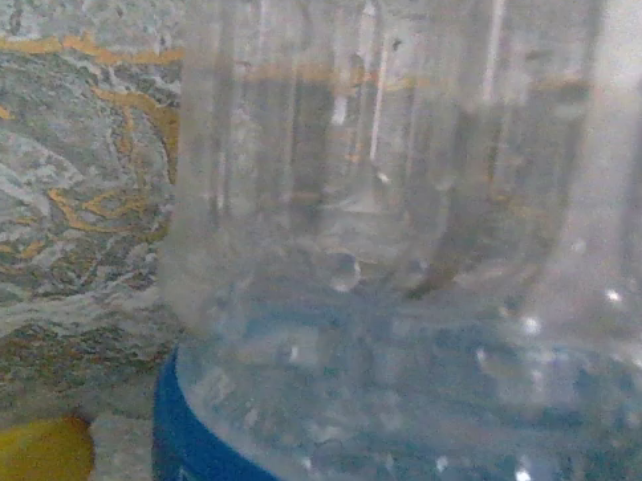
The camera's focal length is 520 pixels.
[request] So is the spot at (84, 338) further from the camera than 5 centimetres, would you say? Reply YES or NO.
[reply] YES
[request] From where this photo was taken, how far away is the spot at (179, 308) (centimeters)? Roughly is fine. Digits only.
[reply] 9
[request] What's the z-distance of the spot at (476, 178) from the camera (centimeters)? Roughly is fine. Digits only.
[reply] 10
[request] Taking 20 centimetres as the threshold, is the spot at (337, 127) beyond it from the camera? Reply YES or NO.
[reply] NO
[request] what is distance between the spot at (337, 127) and the spot at (476, 178)
I need it in centimeters. Roughly is fine. Digits only.
[reply] 3
[request] The spot at (352, 206) is less than 5 centimetres from camera, true? Reply YES or NO.
[reply] NO
[request] Any idea how far the spot at (352, 206) is from the spot at (179, 308) (centimeters)? Roughly is fine. Digits only.
[reply] 4
[request] So is the spot at (32, 220) further from the camera than 6 centimetres, would you say? Reply YES or NO.
[reply] YES
